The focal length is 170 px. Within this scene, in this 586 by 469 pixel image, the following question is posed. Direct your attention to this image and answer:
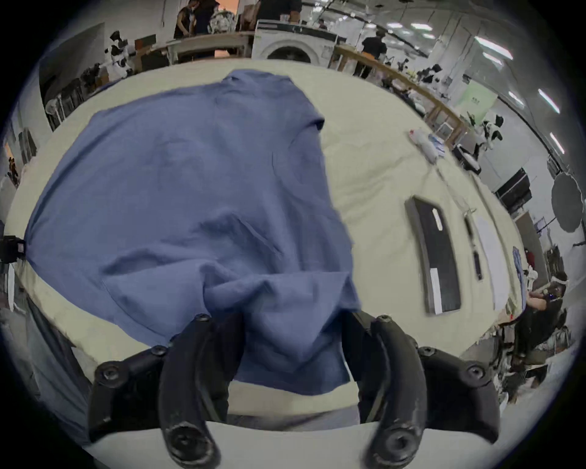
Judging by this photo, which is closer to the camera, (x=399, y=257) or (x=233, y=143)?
(x=399, y=257)

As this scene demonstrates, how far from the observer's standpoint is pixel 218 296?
0.098m

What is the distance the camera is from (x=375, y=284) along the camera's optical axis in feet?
0.473

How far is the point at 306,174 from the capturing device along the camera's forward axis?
0.602ft

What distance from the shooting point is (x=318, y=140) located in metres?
0.211

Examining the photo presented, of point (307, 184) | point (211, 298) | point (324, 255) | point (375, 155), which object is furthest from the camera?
point (375, 155)

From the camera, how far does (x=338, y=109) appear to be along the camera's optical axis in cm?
31.1

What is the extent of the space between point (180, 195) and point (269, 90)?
0.285 m

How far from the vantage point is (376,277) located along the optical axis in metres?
0.148

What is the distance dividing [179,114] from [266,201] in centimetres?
25.3

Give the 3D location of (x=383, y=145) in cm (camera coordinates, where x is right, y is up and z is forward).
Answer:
(17.1, 16.7, 27.0)

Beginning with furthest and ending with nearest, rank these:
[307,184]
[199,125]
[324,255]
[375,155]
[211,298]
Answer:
[375,155] → [199,125] → [307,184] → [324,255] → [211,298]

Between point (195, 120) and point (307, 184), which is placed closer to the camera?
point (307, 184)

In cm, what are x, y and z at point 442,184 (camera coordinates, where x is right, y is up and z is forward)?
(31.2, 10.4, 26.3)

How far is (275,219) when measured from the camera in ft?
0.507

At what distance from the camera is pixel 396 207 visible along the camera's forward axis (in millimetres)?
196

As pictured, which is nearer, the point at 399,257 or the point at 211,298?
the point at 211,298

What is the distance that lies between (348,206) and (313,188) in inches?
1.67

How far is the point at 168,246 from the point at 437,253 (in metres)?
0.288

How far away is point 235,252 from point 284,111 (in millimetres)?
235

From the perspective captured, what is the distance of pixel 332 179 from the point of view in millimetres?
196

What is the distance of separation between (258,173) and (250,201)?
0.040 meters

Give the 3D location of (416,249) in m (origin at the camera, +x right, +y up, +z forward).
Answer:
(0.147, -0.017, 0.171)
